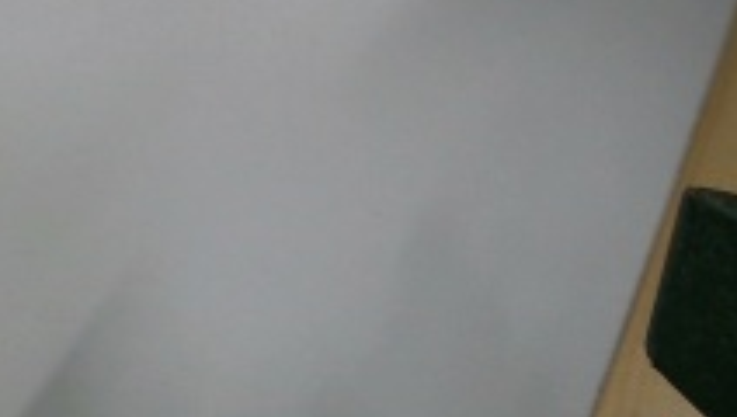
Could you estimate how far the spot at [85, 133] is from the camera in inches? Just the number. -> 6.0
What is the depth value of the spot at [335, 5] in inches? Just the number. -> 7.4
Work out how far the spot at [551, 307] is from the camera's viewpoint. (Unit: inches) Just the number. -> 5.9
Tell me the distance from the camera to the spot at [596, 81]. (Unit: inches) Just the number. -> 7.4
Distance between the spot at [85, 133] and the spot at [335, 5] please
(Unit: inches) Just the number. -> 2.8
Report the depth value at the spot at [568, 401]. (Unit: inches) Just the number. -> 5.5
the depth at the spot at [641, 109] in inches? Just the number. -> 7.3
